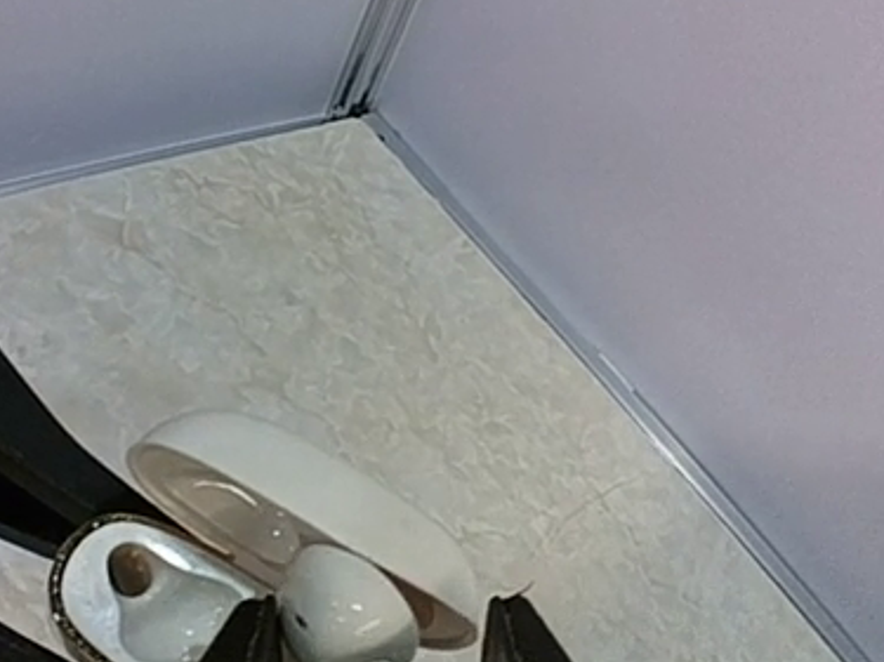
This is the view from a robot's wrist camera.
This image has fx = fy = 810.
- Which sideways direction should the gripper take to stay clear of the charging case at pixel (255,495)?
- right
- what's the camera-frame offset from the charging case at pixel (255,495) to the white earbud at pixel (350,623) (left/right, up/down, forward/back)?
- right 0.012 meters, down 0.011 meters, back 0.012 meters
